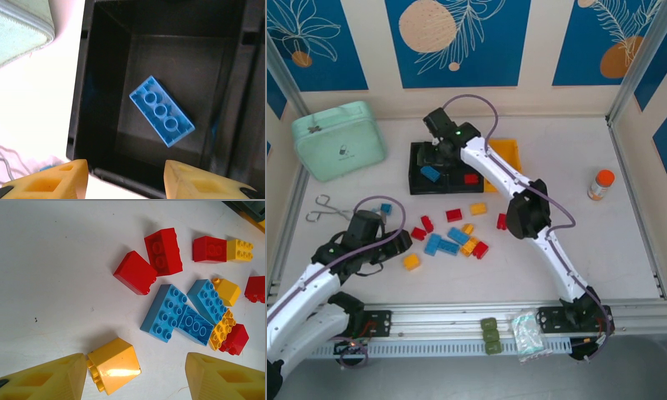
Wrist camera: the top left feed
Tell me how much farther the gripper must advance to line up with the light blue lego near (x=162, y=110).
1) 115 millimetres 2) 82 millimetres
2) 82 millimetres
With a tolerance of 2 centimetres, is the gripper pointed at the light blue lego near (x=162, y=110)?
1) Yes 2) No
2) No
